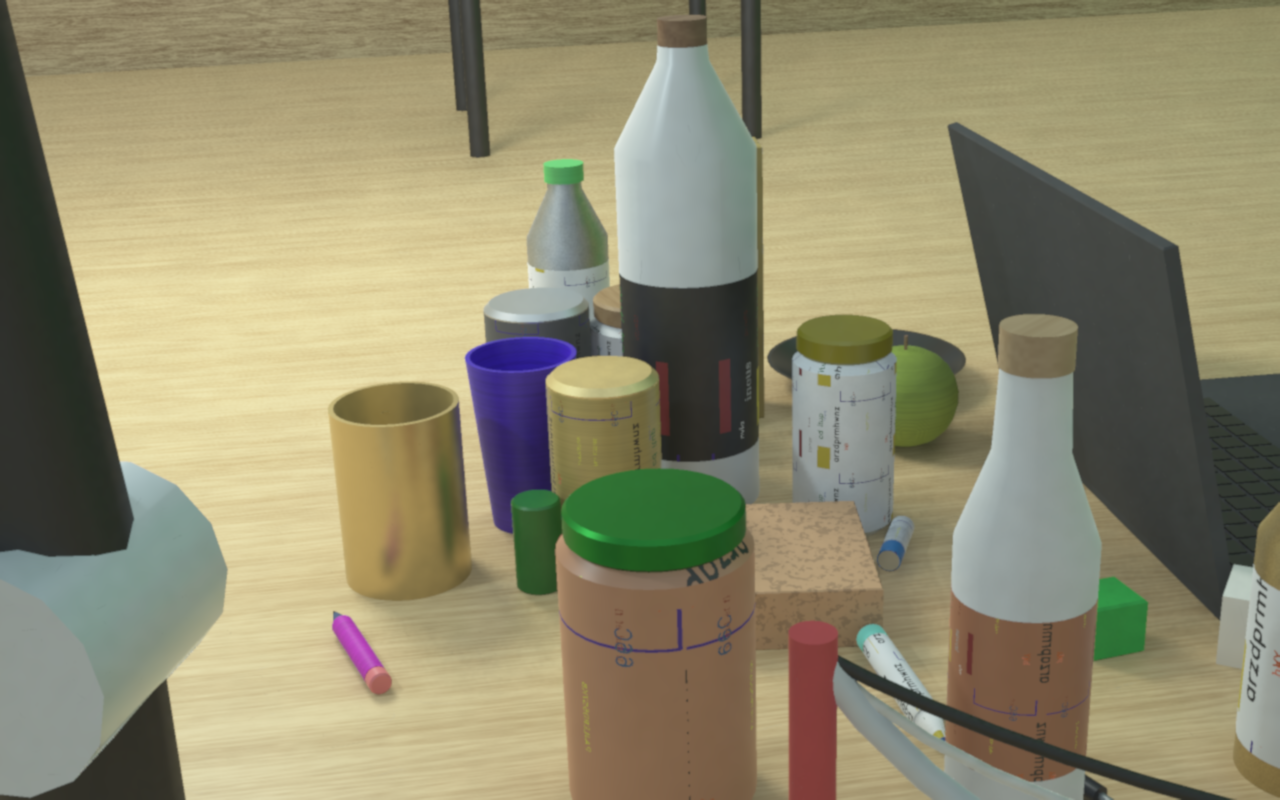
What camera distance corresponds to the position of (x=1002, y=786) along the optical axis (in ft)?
2.18

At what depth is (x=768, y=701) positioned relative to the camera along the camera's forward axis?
80.3 centimetres

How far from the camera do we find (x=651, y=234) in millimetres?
956

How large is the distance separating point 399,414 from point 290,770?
0.26 metres

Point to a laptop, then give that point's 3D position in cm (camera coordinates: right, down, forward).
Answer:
(1128, 366), at (27.3, -1.9, 88.2)

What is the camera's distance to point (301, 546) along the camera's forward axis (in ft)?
3.27

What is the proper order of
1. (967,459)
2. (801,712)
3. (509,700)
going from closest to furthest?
(801,712) → (509,700) → (967,459)

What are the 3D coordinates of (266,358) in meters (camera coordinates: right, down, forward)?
(-0.321, -0.036, 1.355)

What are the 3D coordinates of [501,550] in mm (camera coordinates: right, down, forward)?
(-86, 94, 981)

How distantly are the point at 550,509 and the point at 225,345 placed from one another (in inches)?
23.30

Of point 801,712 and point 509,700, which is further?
point 509,700

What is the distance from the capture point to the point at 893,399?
3.148ft

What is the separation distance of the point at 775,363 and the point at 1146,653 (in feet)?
1.51

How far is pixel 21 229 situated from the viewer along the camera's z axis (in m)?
0.49

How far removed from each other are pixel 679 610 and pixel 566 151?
157.3cm

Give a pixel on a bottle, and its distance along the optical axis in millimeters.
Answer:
[1025,574], 628 millimeters

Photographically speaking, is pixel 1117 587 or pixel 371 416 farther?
pixel 371 416

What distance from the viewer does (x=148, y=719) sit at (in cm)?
55.7

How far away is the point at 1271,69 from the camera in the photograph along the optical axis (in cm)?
260.4
